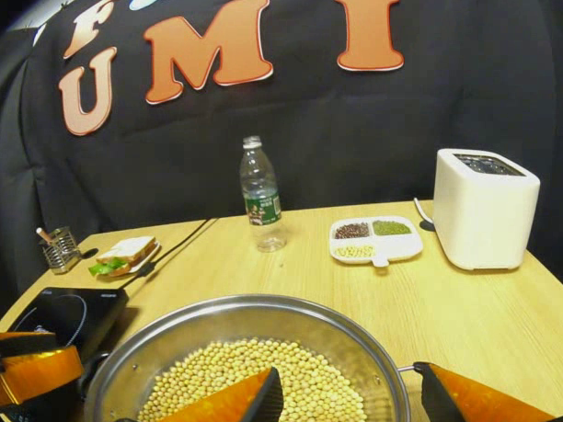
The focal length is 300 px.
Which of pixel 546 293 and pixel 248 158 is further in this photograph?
pixel 248 158

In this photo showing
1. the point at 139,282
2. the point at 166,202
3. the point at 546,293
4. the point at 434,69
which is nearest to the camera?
the point at 546,293

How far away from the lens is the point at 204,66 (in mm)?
607

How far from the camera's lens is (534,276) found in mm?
294

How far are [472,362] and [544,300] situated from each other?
16.1 centimetres

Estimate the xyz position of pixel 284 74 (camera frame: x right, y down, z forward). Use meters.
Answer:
(-0.010, -0.347, 0.601)

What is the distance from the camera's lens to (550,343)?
18.4 centimetres

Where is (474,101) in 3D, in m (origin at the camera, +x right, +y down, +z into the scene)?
(0.426, -0.314, 0.541)

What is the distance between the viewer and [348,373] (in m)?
0.20

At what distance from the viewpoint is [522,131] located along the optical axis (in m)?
0.53

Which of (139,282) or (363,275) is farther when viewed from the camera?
(139,282)

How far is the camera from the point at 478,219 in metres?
0.30

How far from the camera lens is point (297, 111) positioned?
63.3 cm

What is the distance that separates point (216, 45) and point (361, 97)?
0.37m

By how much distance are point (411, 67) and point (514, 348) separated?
64.1cm

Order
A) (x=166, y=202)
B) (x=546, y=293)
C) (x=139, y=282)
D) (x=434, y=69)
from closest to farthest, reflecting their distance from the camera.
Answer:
(x=546, y=293) < (x=139, y=282) < (x=434, y=69) < (x=166, y=202)

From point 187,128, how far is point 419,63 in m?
0.56

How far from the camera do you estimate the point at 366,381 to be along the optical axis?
0.588ft

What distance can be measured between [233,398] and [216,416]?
1.8cm

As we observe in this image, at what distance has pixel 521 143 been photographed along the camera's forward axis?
1.784ft

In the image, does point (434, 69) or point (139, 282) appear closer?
point (139, 282)

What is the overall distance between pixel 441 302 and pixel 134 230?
2.408 feet

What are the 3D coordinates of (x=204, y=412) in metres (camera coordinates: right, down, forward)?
(-0.038, 0.091, 0.093)
